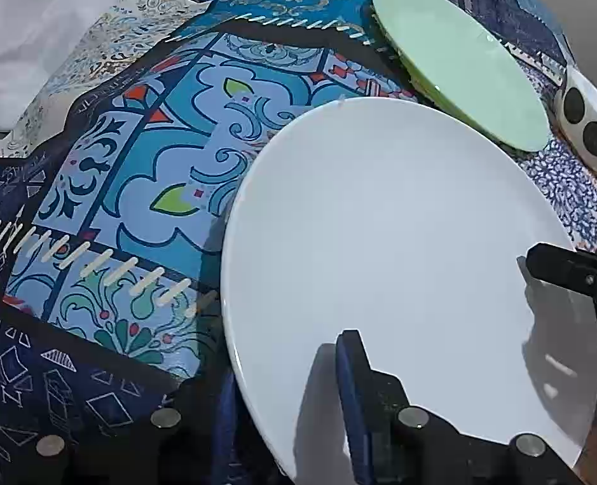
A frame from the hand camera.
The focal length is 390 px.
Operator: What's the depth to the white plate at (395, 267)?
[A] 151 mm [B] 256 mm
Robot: [A]
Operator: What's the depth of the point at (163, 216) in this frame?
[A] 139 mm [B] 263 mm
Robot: [A]
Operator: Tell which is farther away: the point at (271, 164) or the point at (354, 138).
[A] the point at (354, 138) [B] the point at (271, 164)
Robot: [A]
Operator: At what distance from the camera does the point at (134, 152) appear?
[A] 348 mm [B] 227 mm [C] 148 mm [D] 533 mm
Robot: [C]
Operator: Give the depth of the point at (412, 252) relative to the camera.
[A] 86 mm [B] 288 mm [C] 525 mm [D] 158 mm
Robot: [D]
